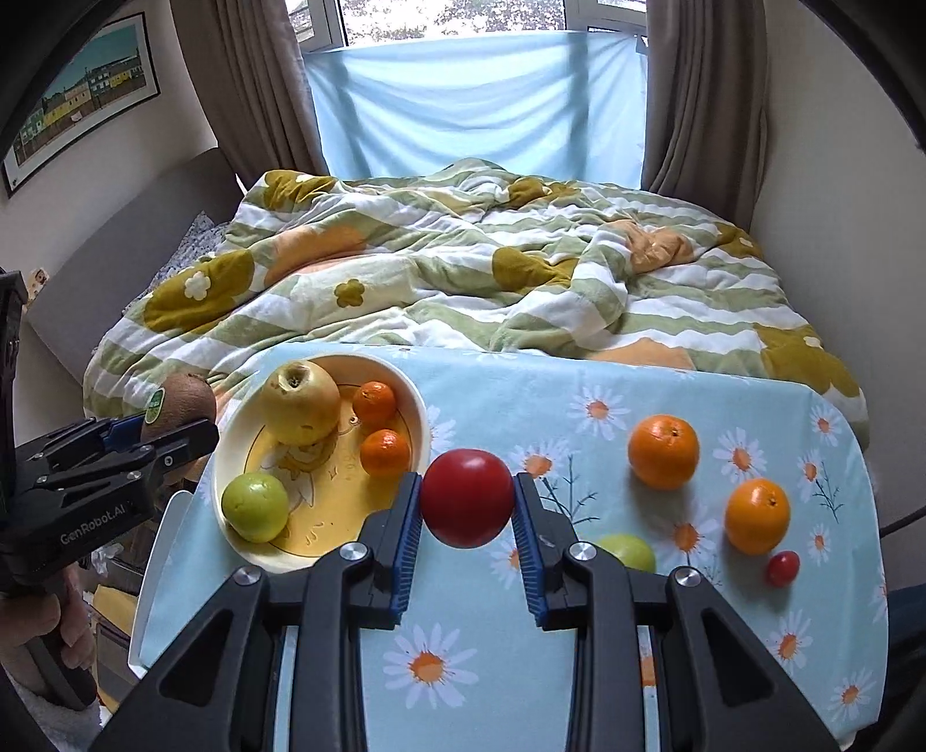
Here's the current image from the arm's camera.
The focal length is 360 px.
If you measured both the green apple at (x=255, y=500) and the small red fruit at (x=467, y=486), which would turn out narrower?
small red fruit

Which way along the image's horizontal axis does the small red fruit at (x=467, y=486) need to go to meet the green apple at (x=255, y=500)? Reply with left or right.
left

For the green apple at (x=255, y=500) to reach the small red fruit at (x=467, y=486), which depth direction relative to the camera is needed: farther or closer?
closer

